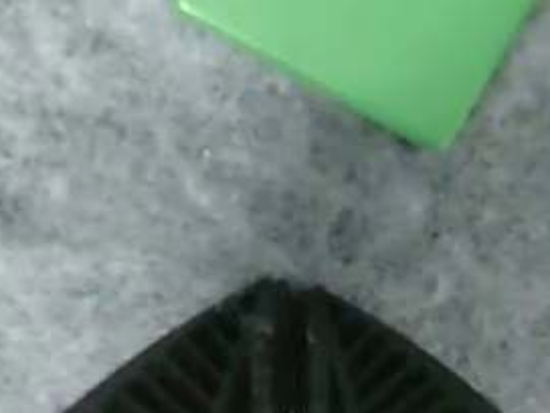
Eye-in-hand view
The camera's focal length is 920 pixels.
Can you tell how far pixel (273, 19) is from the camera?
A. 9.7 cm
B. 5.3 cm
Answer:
A
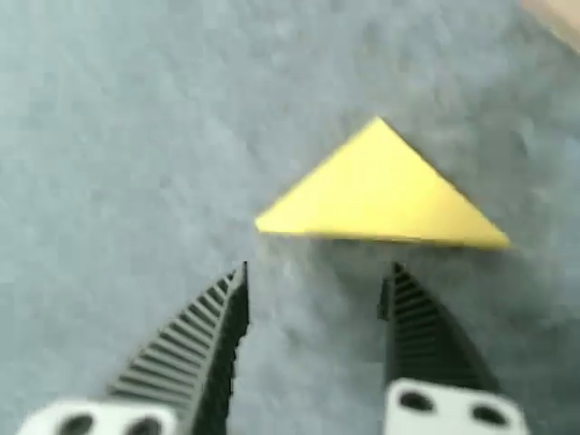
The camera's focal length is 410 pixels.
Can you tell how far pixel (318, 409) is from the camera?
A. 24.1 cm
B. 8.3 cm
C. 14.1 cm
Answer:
C
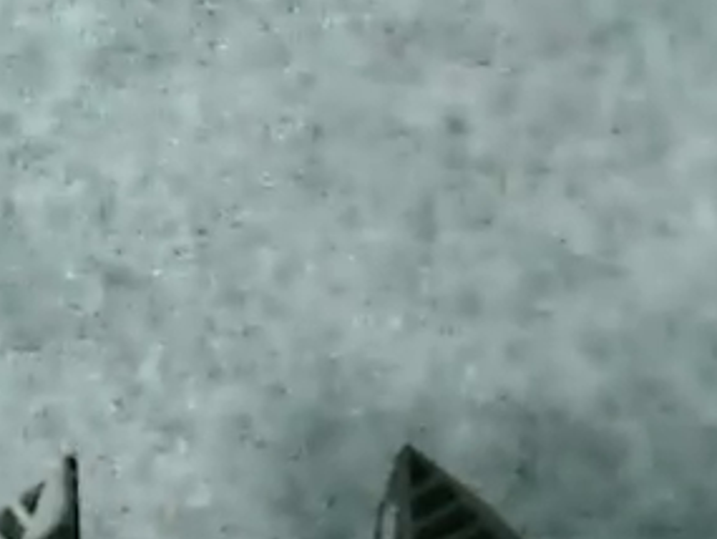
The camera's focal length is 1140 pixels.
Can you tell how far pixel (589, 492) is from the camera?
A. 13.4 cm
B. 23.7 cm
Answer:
A
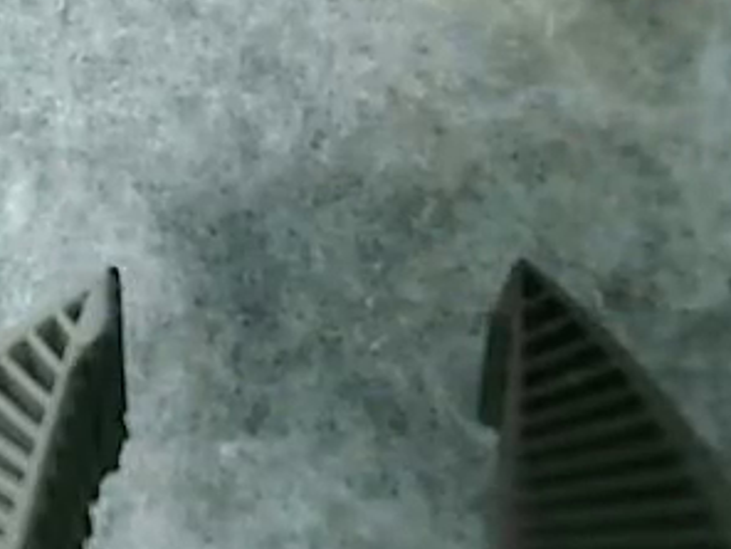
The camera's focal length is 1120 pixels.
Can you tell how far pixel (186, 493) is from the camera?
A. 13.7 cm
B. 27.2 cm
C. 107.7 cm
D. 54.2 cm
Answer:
A
